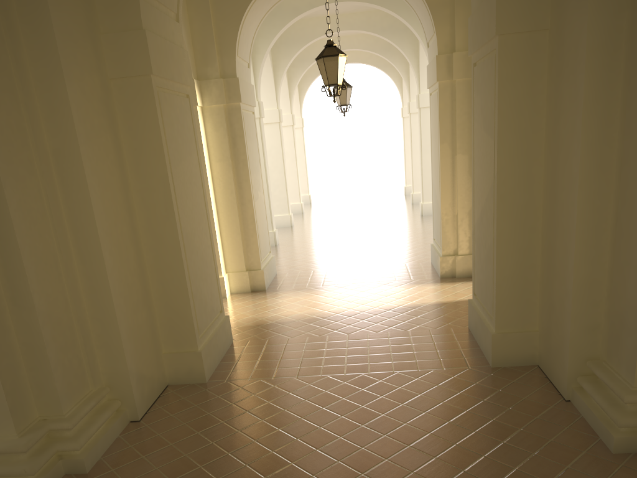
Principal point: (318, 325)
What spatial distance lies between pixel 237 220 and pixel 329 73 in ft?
11.4

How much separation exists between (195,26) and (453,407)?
8111mm

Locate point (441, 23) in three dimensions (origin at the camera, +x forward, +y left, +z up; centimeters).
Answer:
(938, -213, 520)

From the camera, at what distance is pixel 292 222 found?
19.7 meters

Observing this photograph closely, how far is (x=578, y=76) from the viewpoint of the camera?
4731 millimetres

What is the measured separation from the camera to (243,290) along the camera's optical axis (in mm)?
11061

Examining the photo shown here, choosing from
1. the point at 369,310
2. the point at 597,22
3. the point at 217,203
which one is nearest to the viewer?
the point at 597,22

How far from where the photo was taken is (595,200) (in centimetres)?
492

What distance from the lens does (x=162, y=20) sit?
622 centimetres

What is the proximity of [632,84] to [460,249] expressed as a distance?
617 cm

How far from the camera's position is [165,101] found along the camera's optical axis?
616cm

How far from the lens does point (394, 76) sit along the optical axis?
24900 millimetres

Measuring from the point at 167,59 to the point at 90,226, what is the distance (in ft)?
7.51

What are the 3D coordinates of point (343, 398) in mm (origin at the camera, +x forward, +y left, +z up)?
(6096, -282, -806)

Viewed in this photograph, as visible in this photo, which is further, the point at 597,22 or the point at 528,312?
the point at 528,312

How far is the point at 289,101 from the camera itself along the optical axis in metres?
21.9

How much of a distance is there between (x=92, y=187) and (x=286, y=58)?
14.8 meters

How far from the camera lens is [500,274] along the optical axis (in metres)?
6.19

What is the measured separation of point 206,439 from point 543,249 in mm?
4136

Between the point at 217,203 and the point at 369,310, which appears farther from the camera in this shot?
the point at 217,203

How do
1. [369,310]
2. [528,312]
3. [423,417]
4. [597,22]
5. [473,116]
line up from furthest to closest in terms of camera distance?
[369,310]
[473,116]
[528,312]
[423,417]
[597,22]

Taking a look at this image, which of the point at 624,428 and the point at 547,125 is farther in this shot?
the point at 547,125

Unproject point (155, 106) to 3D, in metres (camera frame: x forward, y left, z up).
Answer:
(5.89, 1.77, 2.37)
